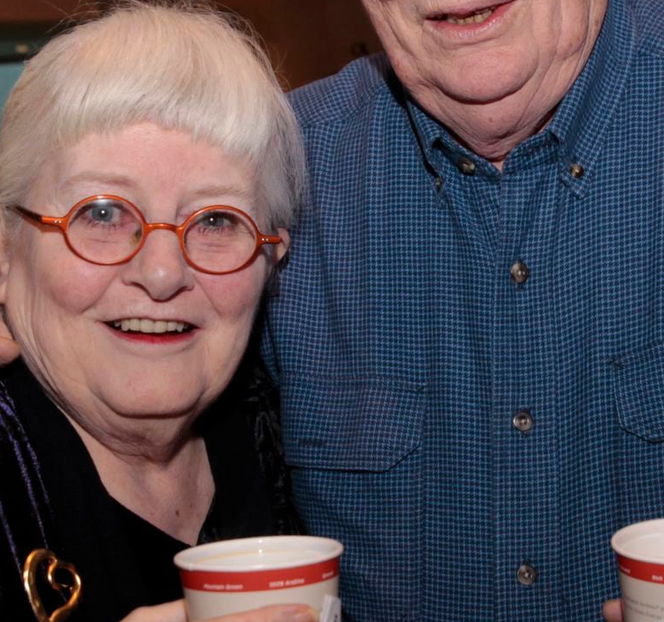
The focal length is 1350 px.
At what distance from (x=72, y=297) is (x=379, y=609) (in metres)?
0.57

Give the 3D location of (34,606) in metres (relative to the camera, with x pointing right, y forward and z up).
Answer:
(-0.34, 1.55, -0.34)

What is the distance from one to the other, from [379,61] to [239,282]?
58 centimetres

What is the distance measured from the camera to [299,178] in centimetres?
192

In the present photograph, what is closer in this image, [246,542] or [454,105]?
[246,542]

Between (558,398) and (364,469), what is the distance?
28 centimetres

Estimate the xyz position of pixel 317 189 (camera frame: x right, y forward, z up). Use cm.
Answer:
(-2, 201, 18)

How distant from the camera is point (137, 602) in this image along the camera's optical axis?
169 centimetres

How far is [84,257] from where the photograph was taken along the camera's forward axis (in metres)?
1.64

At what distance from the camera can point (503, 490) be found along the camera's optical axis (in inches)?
67.8

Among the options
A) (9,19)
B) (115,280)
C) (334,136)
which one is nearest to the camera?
(115,280)

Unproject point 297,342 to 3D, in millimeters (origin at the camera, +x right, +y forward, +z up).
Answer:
(-48, 1941, -45)

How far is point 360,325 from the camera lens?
6.21 ft

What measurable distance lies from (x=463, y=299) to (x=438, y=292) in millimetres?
37

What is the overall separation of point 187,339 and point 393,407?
0.99 feet

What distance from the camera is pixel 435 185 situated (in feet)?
6.17

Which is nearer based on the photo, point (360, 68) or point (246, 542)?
point (246, 542)

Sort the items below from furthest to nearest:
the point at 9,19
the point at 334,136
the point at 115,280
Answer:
the point at 9,19
the point at 334,136
the point at 115,280

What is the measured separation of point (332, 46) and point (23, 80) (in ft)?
24.1

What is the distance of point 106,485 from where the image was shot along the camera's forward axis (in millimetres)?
1782

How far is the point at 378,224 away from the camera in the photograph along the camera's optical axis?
191cm

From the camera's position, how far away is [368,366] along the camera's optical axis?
187 cm

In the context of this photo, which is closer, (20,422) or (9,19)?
(20,422)
